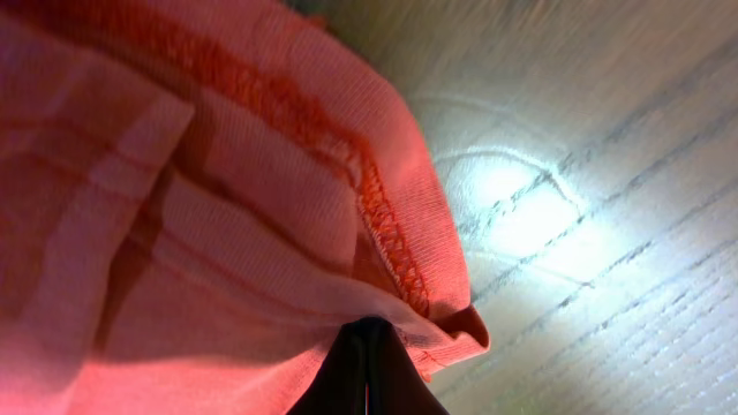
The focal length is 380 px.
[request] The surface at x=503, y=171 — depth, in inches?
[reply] 3.2 in
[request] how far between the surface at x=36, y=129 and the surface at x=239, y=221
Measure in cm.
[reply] 4.0 cm
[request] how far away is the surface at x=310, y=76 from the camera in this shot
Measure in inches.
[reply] 2.7 in
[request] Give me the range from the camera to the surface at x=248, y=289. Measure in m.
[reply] 0.085 m
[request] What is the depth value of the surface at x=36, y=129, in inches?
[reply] 2.7 in
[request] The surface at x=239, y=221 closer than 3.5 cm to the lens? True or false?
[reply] False
